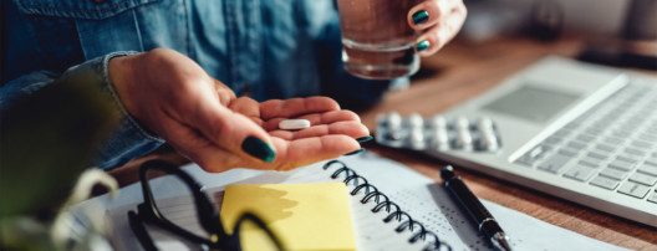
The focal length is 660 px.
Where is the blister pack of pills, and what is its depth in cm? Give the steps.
Location: (437, 133)
Edges: (377, 129), (499, 137)
Apparent span = sqrt((499 - 377)**2 + (137 - 129)**2) = 122 px
Physical span ~ 9.3 cm
Distance from the camera = focal length * physical span / apparent span = 660 * 9.3 / 122 = 50.3 cm
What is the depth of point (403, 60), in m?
0.458
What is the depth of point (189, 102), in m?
0.354
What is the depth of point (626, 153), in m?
0.449
